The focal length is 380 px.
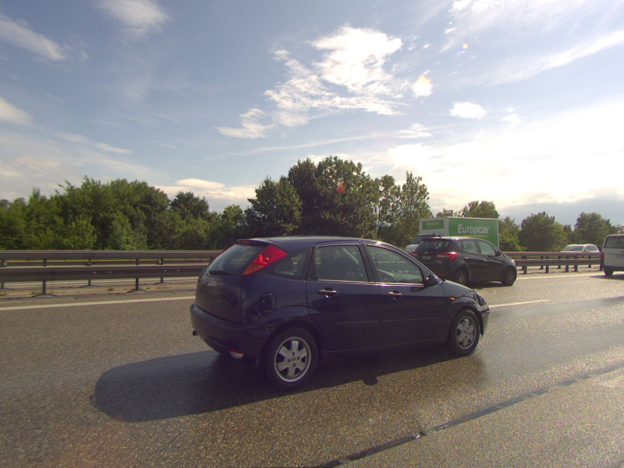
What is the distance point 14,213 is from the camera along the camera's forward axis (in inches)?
1726

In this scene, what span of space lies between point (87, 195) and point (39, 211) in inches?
398

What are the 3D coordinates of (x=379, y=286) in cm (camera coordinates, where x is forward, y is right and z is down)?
(427, 74, 55)

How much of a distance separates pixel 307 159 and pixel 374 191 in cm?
888

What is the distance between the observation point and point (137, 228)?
50.2m

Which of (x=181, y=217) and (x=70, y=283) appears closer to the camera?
(x=70, y=283)

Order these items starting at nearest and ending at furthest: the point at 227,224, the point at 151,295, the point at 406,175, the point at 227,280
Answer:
the point at 227,280
the point at 151,295
the point at 227,224
the point at 406,175

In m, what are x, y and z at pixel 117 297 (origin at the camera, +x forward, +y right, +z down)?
(8.20, -4.25, 1.33)

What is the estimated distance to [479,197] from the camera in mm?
68160

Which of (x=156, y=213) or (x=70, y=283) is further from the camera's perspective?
(x=156, y=213)

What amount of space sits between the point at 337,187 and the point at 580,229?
2584 inches

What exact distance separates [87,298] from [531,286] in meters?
12.7

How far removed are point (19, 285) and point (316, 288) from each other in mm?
9977

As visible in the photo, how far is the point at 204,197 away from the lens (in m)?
73.2

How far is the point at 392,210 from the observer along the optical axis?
2179 inches

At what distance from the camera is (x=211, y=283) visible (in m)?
3.38

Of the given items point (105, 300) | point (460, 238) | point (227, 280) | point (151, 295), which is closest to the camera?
point (227, 280)

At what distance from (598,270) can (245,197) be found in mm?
30766

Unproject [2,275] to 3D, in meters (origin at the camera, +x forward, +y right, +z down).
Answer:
(8.05, -6.73, 0.86)

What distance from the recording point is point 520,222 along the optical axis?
230 ft

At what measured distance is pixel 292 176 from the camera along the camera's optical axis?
49.1m

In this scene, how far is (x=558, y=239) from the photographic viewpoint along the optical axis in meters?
73.0

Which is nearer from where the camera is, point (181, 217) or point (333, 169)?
point (333, 169)
